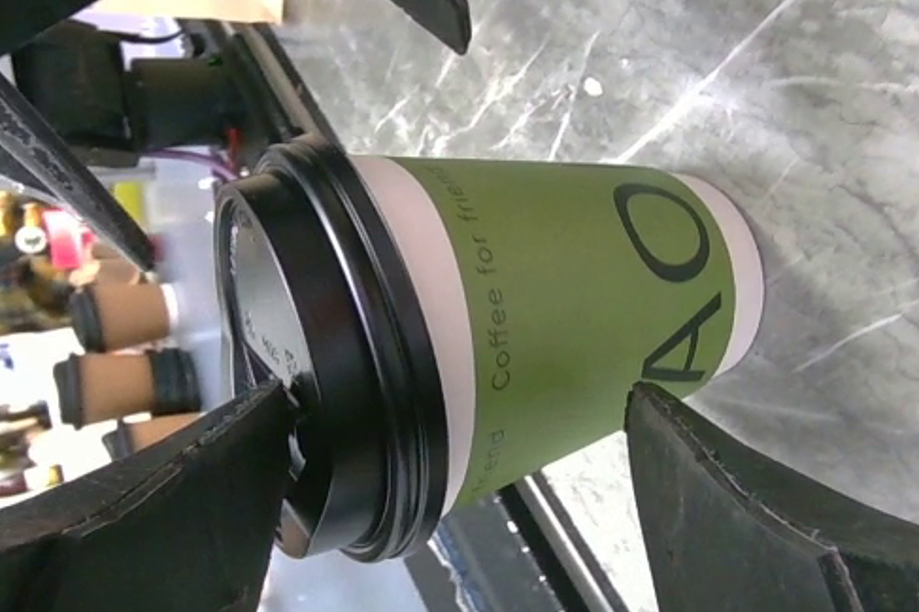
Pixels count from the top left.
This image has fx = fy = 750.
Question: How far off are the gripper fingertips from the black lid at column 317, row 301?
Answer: Looks like 38mm.

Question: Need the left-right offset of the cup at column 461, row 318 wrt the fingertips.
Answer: Estimate: 1mm right.

